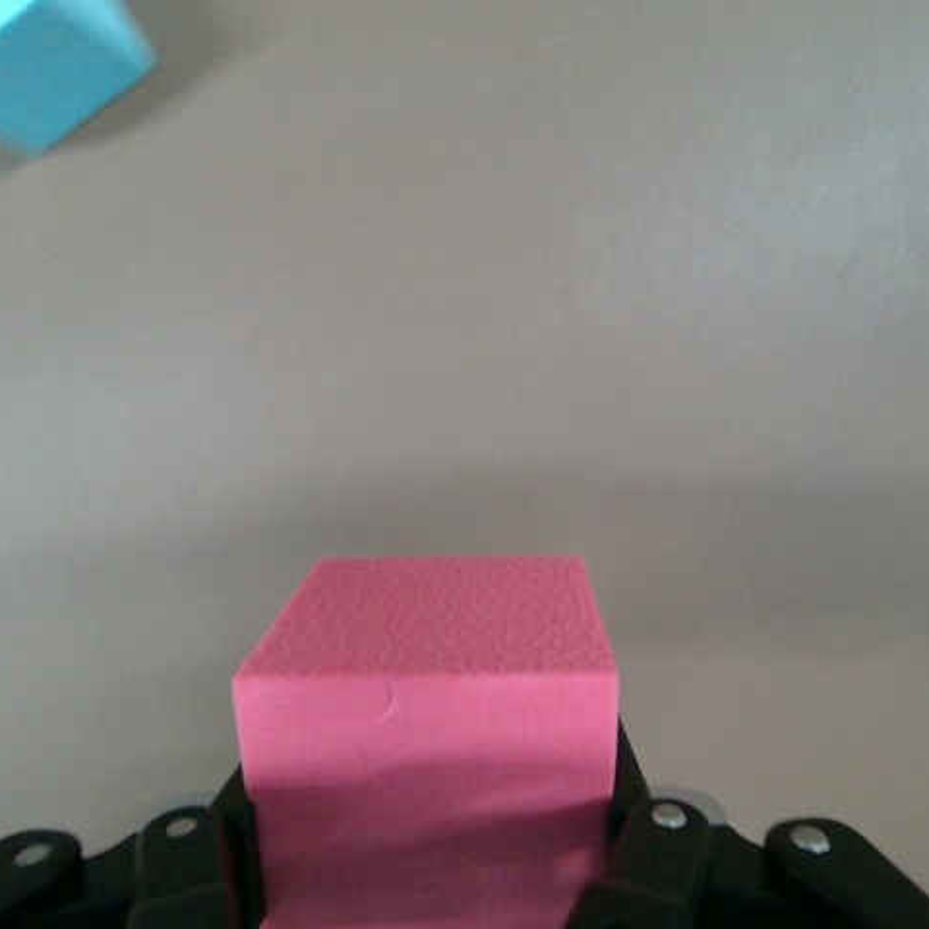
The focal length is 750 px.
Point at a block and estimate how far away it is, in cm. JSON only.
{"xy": [424, 701], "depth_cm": 11.8}
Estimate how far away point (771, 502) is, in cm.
27.3
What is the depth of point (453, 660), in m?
0.123
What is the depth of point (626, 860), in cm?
10.0
